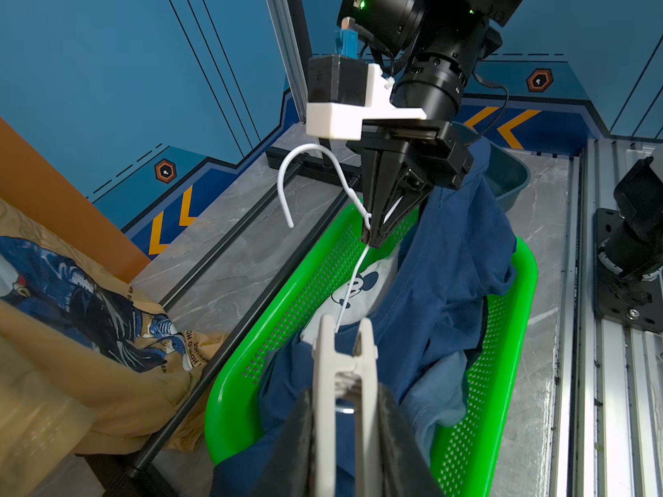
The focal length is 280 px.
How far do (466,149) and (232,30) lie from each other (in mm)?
661

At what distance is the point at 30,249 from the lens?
1.075 feet

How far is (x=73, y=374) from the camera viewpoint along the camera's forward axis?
18.8 centimetres

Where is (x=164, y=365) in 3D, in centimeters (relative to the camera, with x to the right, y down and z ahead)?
(-20.7, 13.6, 36.1)

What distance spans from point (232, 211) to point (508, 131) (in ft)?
2.20

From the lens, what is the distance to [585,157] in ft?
1.77

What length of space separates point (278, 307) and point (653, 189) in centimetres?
45.7

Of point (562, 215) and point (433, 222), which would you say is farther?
point (562, 215)

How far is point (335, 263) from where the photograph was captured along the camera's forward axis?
0.42 meters

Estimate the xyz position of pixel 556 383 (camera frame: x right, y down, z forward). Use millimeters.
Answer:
(277, 156, 329)

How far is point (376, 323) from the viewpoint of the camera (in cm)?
29.4

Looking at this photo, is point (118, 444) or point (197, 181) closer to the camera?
point (118, 444)

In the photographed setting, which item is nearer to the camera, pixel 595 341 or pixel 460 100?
pixel 460 100

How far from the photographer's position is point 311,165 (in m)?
0.65

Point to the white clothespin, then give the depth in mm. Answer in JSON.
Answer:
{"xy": [344, 370], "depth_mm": 84}

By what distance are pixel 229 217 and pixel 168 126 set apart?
0.20 m

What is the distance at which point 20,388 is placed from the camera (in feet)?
0.40

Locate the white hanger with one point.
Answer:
(280,184)

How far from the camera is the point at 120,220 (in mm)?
549
